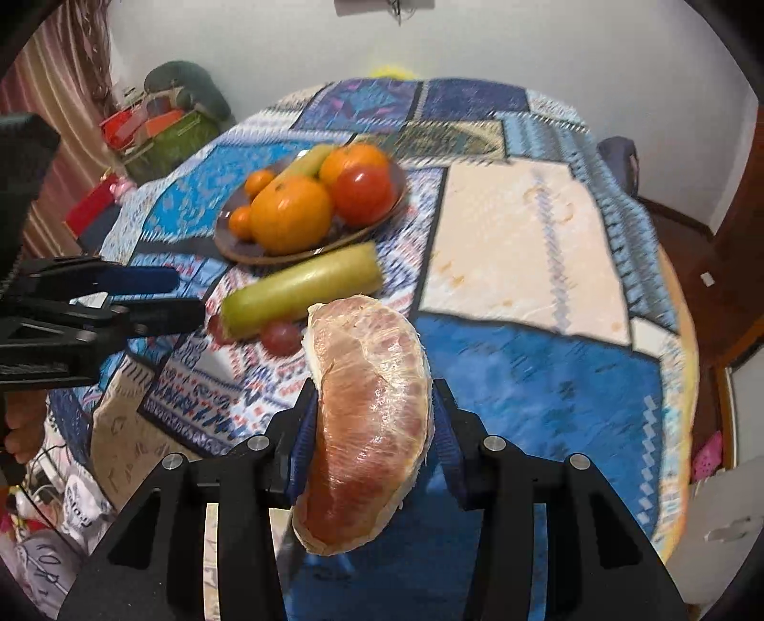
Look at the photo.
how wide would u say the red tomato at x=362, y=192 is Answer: About 1.8 inches.
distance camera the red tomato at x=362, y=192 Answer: 7.9 inches from the camera.
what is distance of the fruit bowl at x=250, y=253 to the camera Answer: Somewhere near 9.3 inches.
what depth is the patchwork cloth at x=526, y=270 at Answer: Depth: 7.9 inches.
